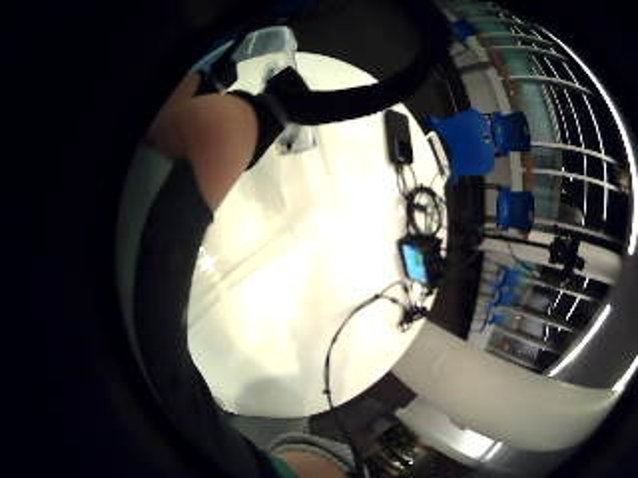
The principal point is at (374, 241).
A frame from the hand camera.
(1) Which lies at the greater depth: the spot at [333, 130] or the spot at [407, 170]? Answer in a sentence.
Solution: Of the spot at [333, 130] and the spot at [407, 170], the one with the larger depth is the spot at [407, 170].
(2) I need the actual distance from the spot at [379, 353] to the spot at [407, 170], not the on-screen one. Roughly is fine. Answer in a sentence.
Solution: In the real scene, the spot at [379, 353] and the spot at [407, 170] are separated by 0.55 metres, point to point.
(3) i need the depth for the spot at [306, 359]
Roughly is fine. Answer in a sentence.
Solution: Seen from the camera, the spot at [306, 359] lies at a depth of 0.31 metres.
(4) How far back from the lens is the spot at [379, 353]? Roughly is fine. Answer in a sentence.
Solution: The estimated depth of the spot at [379, 353] from the camera is 0.43 metres.
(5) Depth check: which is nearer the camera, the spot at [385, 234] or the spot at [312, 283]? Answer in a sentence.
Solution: Of the spot at [385, 234] and the spot at [312, 283], the one in front from the camera's view is the spot at [312, 283].
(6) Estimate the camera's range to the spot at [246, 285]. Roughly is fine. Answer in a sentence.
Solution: From the viewpoint of this photo, the spot at [246, 285] is 0.23 metres away.
